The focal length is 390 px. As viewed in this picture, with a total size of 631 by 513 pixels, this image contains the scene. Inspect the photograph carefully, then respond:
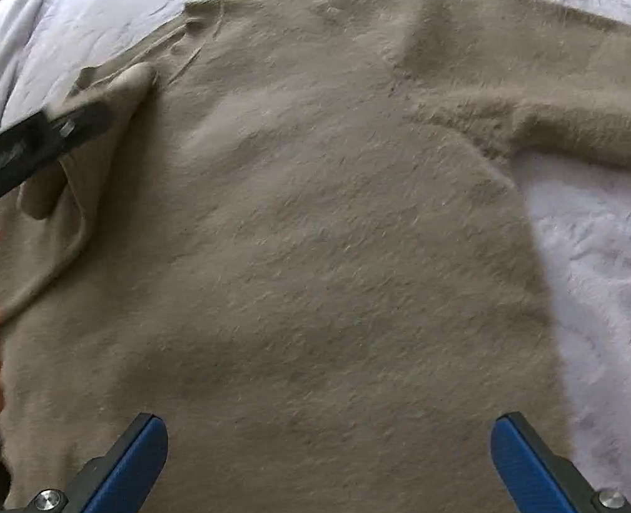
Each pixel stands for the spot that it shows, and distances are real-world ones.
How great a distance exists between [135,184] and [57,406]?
14.4cm

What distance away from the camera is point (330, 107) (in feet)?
0.607

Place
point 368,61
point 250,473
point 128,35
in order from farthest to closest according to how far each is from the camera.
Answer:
point 128,35, point 368,61, point 250,473

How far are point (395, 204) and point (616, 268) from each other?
0.374ft

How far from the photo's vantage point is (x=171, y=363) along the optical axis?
16.8cm

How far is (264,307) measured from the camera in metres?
0.164

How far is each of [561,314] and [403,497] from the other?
0.105 meters

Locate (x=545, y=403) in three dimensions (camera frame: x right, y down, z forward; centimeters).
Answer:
(9.5, 5.8, 12.9)

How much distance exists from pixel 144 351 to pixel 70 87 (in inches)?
10.71

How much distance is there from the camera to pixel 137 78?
217 mm

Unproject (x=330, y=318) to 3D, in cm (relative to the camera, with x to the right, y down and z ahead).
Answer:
(0.6, 2.5, 15.4)

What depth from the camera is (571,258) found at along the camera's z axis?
0.153 m

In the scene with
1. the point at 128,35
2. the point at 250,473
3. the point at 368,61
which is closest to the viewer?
the point at 250,473

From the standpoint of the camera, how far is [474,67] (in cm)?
19.1

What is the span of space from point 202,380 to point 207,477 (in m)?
0.046

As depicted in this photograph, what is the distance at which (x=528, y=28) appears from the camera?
0.185 metres

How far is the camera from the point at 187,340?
0.169 meters

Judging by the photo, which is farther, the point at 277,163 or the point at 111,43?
the point at 111,43

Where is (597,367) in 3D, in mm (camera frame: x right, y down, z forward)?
(124, 44, 130)

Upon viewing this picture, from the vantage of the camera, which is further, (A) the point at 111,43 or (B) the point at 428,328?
(A) the point at 111,43

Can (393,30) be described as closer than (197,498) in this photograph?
No

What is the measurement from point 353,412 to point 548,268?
0.109 m

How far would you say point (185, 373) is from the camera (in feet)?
0.541
